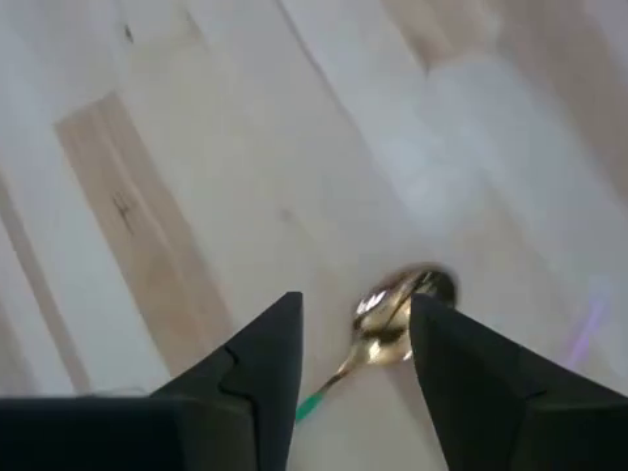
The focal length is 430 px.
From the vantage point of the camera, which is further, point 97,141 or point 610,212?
point 97,141

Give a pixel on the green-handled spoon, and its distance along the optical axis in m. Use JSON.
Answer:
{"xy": [393, 314], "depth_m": 0.195}

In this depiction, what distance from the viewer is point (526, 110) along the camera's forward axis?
0.657ft

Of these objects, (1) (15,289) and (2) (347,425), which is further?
(1) (15,289)

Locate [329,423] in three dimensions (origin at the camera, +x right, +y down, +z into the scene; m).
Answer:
(0.007, 0.086, 0.194)

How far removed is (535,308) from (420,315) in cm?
12.1

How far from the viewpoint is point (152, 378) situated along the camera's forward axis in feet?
0.671

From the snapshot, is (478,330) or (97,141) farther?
(97,141)

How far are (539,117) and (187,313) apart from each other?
192 mm

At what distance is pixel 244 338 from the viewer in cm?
7.9

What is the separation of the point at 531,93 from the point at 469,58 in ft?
0.112

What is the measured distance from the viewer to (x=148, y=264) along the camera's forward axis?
0.691ft

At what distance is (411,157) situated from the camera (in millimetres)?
203

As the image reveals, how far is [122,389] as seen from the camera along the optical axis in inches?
8.08

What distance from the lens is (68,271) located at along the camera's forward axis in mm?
214

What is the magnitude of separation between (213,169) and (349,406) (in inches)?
5.13

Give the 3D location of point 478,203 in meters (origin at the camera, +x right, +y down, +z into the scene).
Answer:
(0.076, -0.015, 0.198)

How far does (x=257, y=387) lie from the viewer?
0.202ft
